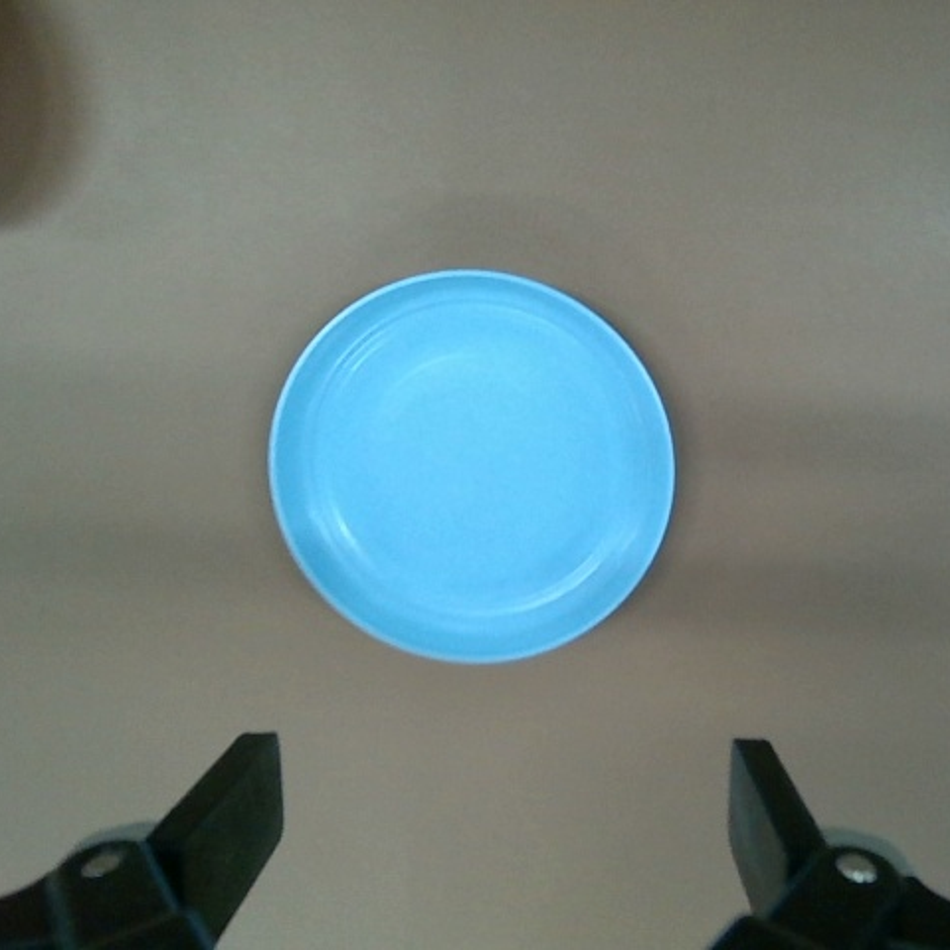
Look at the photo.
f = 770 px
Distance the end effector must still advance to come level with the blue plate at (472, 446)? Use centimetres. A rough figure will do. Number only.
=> 24
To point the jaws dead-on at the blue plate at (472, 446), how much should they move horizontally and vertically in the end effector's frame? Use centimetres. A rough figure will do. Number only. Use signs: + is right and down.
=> [-3, -5]
